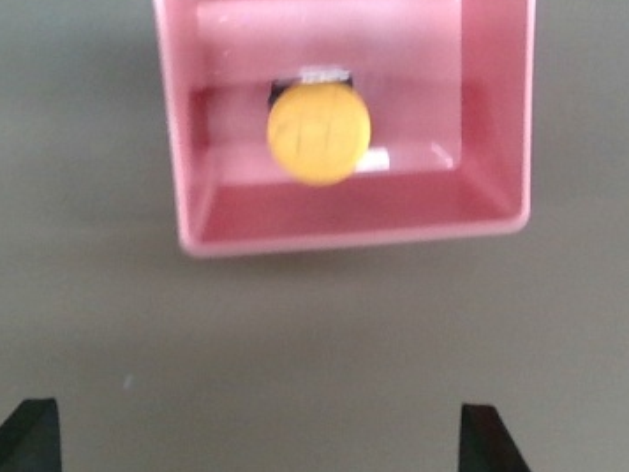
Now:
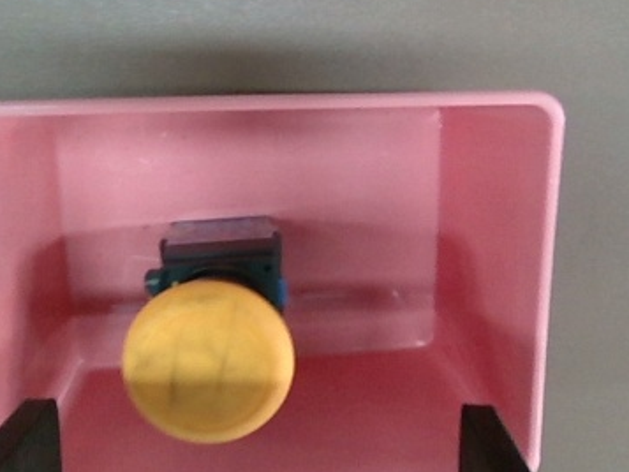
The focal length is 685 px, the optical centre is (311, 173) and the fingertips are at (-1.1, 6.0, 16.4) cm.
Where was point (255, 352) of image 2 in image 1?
[348, 120]
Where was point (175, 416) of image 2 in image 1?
[299, 162]
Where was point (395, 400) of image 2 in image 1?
[434, 193]
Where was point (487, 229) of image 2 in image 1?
[491, 65]
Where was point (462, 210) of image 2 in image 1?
[476, 55]
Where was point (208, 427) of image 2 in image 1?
[319, 169]
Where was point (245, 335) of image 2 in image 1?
[342, 109]
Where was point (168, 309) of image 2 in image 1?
[294, 97]
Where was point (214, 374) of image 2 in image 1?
[323, 134]
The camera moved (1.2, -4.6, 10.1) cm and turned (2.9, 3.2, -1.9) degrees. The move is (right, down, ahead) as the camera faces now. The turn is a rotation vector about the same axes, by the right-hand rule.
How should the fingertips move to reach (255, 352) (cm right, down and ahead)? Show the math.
In image 1: (348, 120)
Lens distortion: small
Without the rotation = (348, 120) rotated by (-2.9, -3.2, 1.9) degrees = (311, 155)
Shift in y = 155 - 352 = -197 px
Pixels from centre = 155 - 173 = -18 px
Depth = (focal length · move down - pixels from centre · move ahead) / shift = (685 · (-4.6) - (-18) · 10.1) / (-197) = (-3151 - (-181.8)) / (-197) = -2969.2 / (-197) = 15.1 cm
Right of the camera = (x - centre x) · depth / focal length = (255 - 311) · 15.1 / 685 = -1.2 cm
Down from the camera = (y - centre y) · depth / focal length = (352 - 173) · 15.1 / 685 = 3.9 cm
Offset = (right, down, depth) - fingertips = (-1.2, 3.9, 15.1) - (-1.1, 6.0, 16.4) = (-0.1, -2.1, -1.3) cm
Between the fingers? no
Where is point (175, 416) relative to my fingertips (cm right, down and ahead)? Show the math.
In image 1: (299, 162)
Lens distortion: small
Without the rotation = (299, 162) rotated by (-2.9, -3.2, 1.9) degrees = (260, 196)
Shift in y = 196 - 416 = -220 px
Pixels from centre = 196 - 173 = 23 px
Depth = (focal length · move down - pixels from centre · move ahead) / shift = (685 · (-4.6) - 23 · 10.1) / (-220) = (-3151 - 232.3) / (-220) = -3383.3 / (-220) = 15.4 cm
Right of the camera = (x - centre x) · depth / focal length = (175 - 311) · 15.4 / 685 = -3.1 cm
Down from the camera = (y - centre y) · depth / focal length = (416 - 173) · 15.4 / 685 = 5.5 cm
Offset = (right, down, depth) - fingertips = (-3.1, 5.5, 15.4) - (-1.1, 6.0, 16.4) = (-2.0, -0.5, -1.0) cm
Between the fingers? yes
